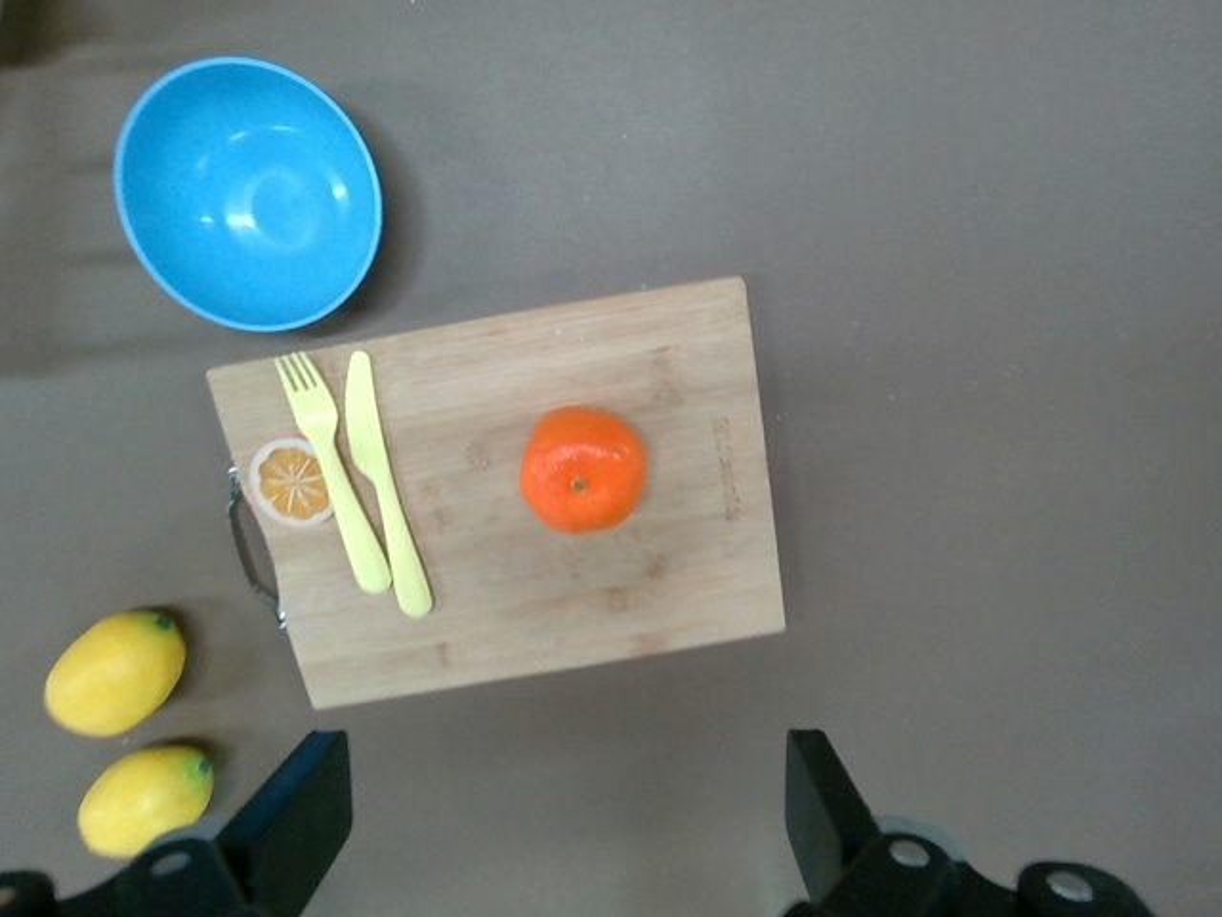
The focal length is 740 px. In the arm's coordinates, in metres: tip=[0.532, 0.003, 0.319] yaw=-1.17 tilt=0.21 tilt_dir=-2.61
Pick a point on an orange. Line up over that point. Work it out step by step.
Orange: at (583, 463)
Where the gripper would land: (585, 445)
Offset right in the picture: about -0.002 m
Offset up in the picture: about -0.010 m
Picture right, in the arm's axes = (cos(yaw), sin(yaw)) = (cos(-1.17), sin(-1.17)) = (0.390, -0.921)
Picture up, in the arm's axes = (-sin(yaw), cos(yaw)) = (0.921, 0.390)
Move = offset right * picture right + offset up * picture up = -0.002 * (0.390, -0.921) + (-0.010) * (0.921, 0.390) = (-0.010, -0.002) m
Goal = tip + move = (0.532, 0.003) + (-0.010, -0.002) = (0.522, 0.001) m
Length of the move = sqrt((-0.010)^2 + (-0.002)^2) = 0.010 m
Lined up before the move (within 0.02 m)? 0.010 < 0.02, so yes
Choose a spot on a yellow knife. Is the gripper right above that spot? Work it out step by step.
Yellow knife: at (367, 440)
Where the gripper would land: (585, 445)
Offset right in the picture: about -0.135 m
Offset up in the picture: about -0.007 m
Picture right, in the arm's axes = (cos(yaw), sin(yaw)) = (cos(-1.17), sin(-1.17)) = (0.390, -0.921)
Picture up, in the arm's axes = (-sin(yaw), cos(yaw)) = (0.921, 0.390)
Move = offset right * picture right + offset up * picture up = -0.135 * (0.390, -0.921) + (-0.007) * (0.921, 0.390) = (-0.059, 0.122) m
Goal = tip + move = (0.532, 0.003) + (-0.059, 0.122) = (0.473, 0.125) m
Length of the move = sqrt((-0.059)^2 + 0.122^2) = 0.136 m
Lined up (within 0.02 m)? 0.136 >= 0.02, so no
